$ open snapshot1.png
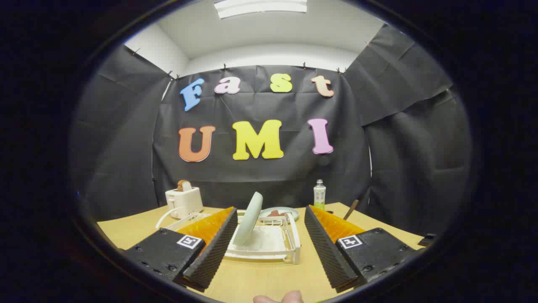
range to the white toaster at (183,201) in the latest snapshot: 19.1 inches
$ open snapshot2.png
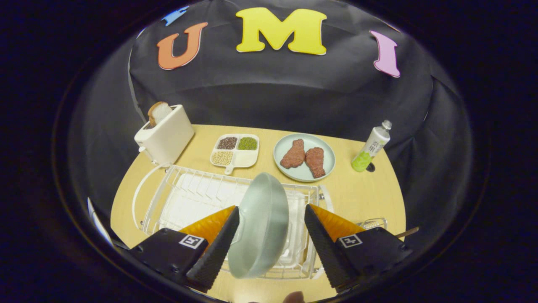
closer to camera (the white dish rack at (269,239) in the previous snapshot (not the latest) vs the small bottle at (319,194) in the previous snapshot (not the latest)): the white dish rack
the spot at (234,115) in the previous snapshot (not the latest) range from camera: 37.5 inches
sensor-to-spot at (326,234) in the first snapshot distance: 3.1 inches
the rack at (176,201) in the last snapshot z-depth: 11.5 inches
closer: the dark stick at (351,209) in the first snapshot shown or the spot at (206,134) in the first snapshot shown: the dark stick at (351,209) in the first snapshot shown
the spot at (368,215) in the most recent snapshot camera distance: 11.2 inches
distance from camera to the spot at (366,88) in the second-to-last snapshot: 32.6 inches
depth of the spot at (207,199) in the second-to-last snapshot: 33.0 inches
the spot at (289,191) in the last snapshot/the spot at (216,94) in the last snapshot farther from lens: the spot at (216,94) in the last snapshot
